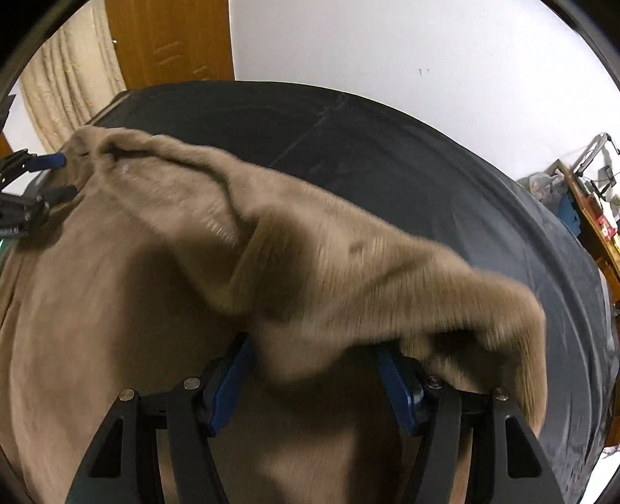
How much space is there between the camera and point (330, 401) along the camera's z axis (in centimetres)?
10.1

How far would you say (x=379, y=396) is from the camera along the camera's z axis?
0.101 metres

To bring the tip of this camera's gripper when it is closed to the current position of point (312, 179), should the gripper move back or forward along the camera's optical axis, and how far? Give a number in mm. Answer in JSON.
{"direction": "forward", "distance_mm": 43}

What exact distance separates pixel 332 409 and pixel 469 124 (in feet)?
4.930

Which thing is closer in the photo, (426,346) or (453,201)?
(426,346)

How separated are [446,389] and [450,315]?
0.027m

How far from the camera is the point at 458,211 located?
17.7 cm

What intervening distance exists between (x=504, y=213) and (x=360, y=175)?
0.175 m

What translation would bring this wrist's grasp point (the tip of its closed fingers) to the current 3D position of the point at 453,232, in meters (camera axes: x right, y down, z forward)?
(0.109, -0.067, 0.035)

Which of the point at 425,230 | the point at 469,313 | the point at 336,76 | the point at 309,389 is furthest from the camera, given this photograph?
the point at 336,76

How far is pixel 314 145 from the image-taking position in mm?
192

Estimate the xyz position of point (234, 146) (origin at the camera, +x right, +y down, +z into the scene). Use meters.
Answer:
(-0.070, -0.108, 0.183)

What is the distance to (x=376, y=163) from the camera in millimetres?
188

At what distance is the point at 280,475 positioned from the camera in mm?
81

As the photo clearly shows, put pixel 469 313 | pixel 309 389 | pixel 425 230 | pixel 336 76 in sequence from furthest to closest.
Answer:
pixel 336 76 → pixel 425 230 → pixel 309 389 → pixel 469 313

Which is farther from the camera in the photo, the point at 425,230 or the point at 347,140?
the point at 347,140

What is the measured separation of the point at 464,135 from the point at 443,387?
1508 mm

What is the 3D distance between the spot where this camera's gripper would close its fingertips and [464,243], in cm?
13.4

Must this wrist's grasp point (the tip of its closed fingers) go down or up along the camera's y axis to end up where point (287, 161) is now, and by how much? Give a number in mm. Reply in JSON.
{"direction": "up", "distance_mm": 125}

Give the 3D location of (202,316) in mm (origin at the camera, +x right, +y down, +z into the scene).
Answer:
(-57, 24, 114)

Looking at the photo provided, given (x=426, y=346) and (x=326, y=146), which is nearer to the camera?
(x=426, y=346)

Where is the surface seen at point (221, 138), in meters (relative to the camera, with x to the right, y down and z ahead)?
(-0.086, -0.123, 0.188)

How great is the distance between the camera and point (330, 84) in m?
1.128

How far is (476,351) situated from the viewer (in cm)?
8.2

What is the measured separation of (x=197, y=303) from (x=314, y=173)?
0.127 metres

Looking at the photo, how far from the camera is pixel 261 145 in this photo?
18.6 cm

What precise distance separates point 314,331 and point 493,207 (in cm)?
23.6
